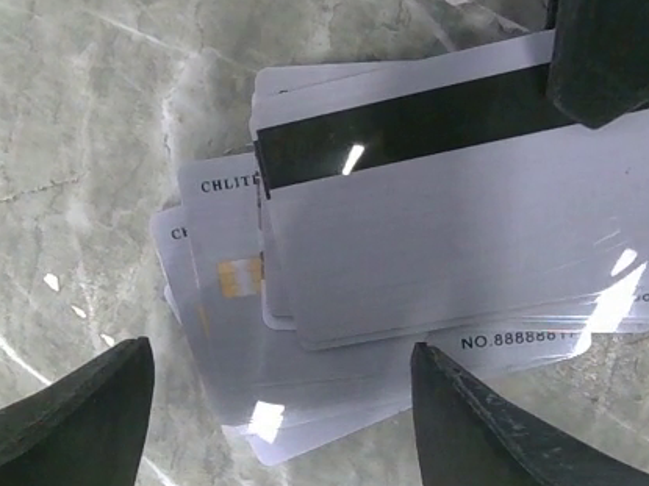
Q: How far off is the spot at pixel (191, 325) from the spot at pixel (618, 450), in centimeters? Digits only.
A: 10.6
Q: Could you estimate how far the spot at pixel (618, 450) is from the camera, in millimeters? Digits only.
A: 160
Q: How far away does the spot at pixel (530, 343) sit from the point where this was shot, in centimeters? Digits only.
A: 15.0
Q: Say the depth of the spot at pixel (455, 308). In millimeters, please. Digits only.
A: 148
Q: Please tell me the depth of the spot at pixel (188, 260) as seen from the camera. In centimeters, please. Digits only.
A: 15.5
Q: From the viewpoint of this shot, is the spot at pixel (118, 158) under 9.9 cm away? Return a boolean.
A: false
